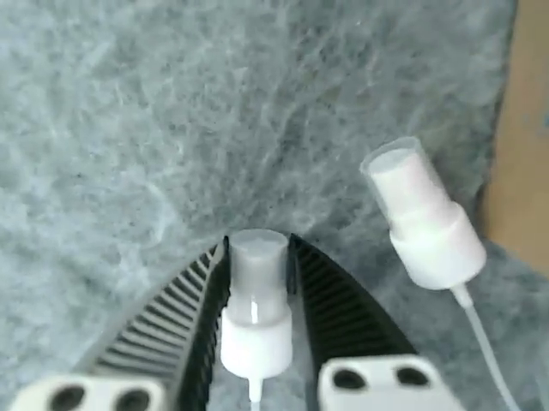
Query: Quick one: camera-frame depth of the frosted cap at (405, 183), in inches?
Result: 4.2 inches
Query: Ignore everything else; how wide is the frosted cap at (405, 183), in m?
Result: 0.018 meters
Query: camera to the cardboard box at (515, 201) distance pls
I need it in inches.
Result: 3.9 inches
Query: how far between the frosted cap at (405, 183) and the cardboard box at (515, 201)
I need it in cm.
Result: 2.7 centimeters
